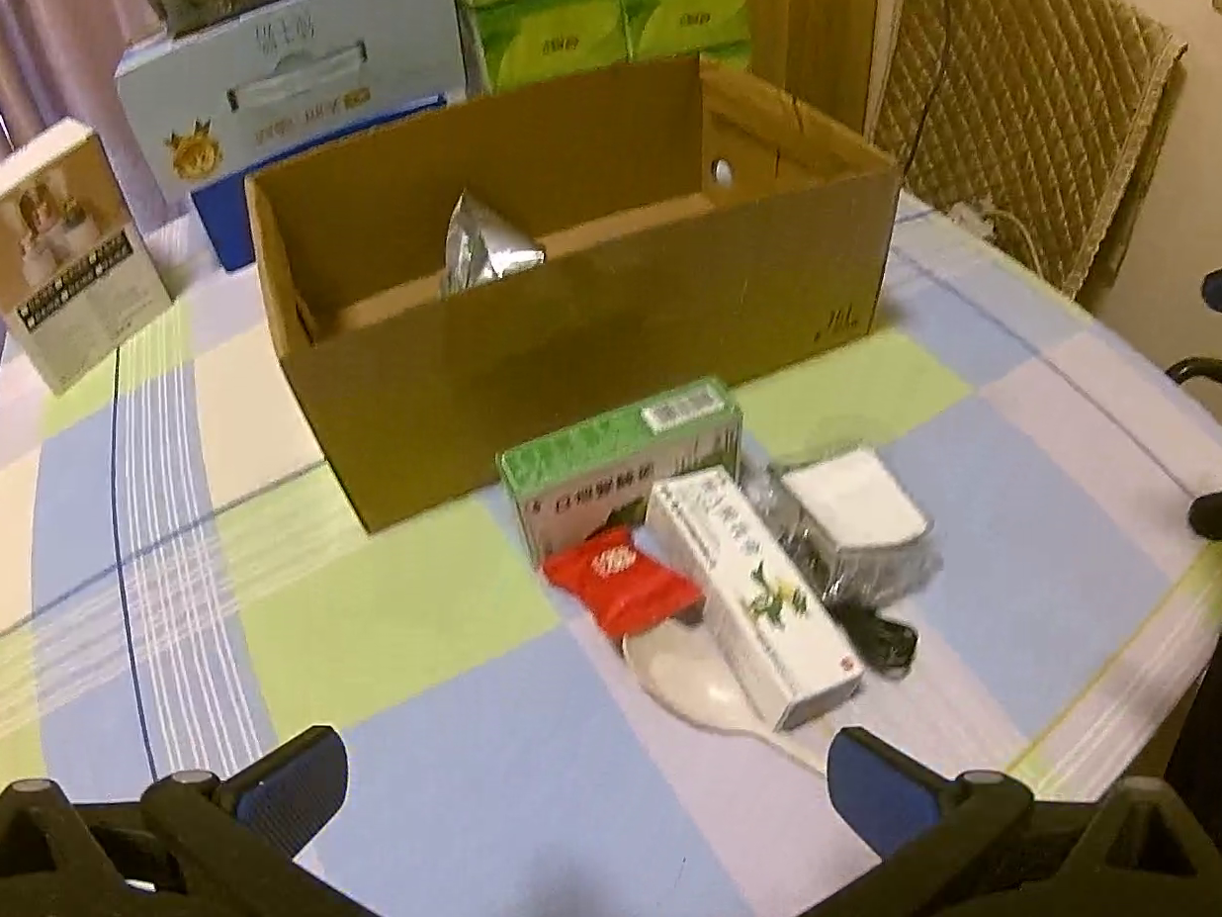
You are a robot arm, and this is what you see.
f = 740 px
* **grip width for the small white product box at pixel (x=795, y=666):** 4.7 cm
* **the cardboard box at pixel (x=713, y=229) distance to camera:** 32.0 cm
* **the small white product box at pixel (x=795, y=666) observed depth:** 28.8 cm
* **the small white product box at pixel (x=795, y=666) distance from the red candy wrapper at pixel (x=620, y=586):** 8.4 cm
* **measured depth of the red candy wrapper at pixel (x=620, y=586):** 32.3 cm
